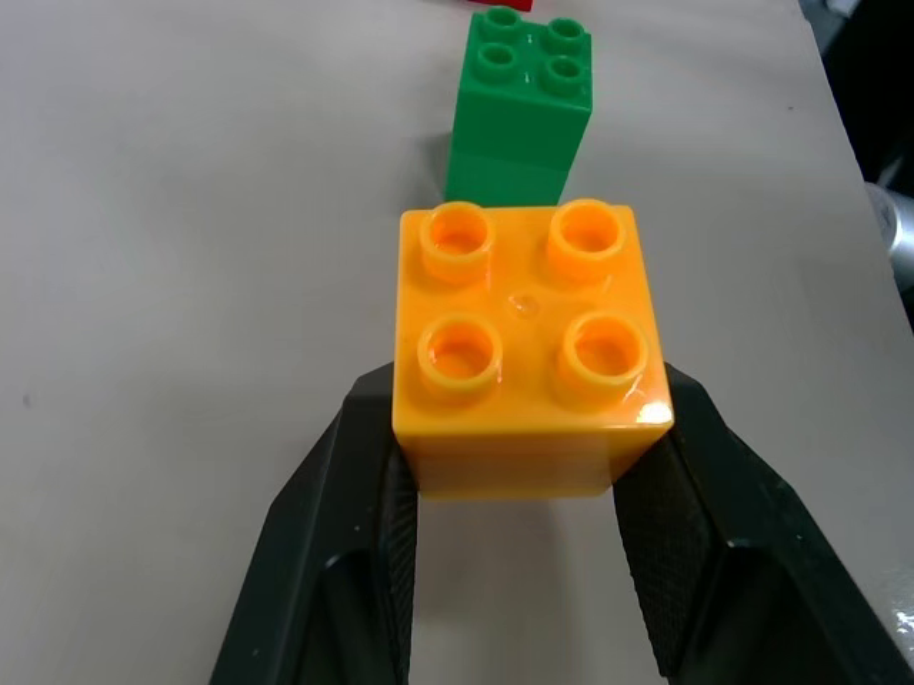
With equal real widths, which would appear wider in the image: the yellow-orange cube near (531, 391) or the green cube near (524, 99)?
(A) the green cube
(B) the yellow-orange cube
B
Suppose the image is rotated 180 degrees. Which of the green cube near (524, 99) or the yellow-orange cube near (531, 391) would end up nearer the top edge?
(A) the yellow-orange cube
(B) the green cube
A
